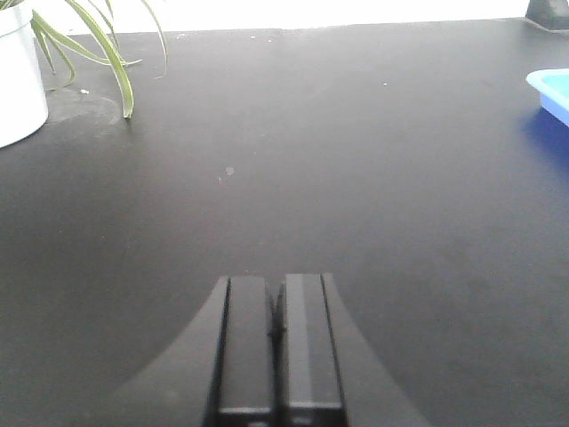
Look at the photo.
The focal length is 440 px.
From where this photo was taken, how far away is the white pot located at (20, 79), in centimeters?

46.2 cm

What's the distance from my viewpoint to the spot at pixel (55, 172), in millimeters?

420 mm

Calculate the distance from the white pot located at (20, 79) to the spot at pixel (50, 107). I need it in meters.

0.082 m

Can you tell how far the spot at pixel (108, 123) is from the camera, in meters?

0.505 m

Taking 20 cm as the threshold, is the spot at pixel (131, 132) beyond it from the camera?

Yes

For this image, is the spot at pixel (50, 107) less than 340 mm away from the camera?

No

